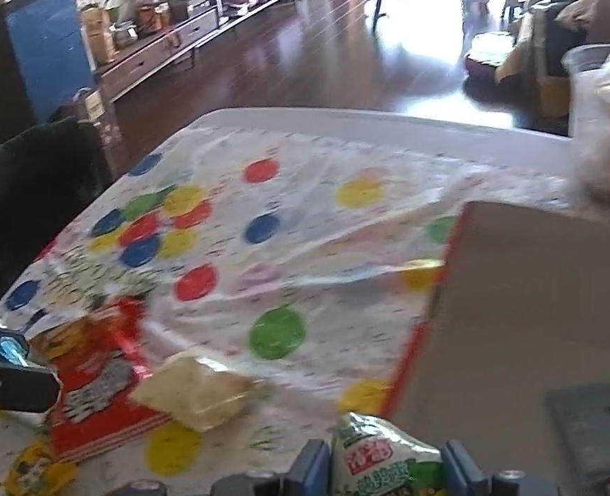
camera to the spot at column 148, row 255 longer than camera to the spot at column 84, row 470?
Yep

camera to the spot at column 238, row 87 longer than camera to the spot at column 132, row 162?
Yep

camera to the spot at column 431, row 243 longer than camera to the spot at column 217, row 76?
Nope

